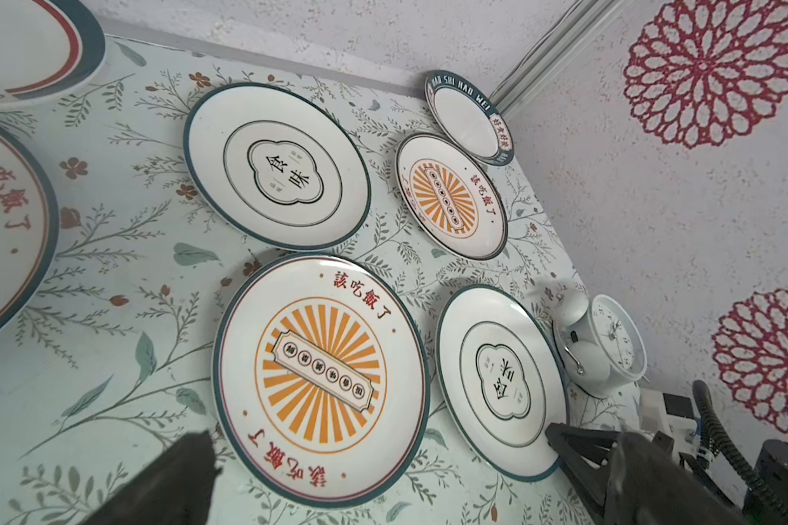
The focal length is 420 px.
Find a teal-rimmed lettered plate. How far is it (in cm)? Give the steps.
Location: (318, 365)
Edge pixels: (213, 380), (427, 380)
Apparent size = 427 − 213 = 214 px
True size ≈ 17.5 cm
Distance = focal length × true size / apparent size = 420 × 17.5 / 214 = 34.3 cm
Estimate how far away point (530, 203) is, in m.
0.679
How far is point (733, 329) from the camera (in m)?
0.577
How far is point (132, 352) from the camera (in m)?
0.274
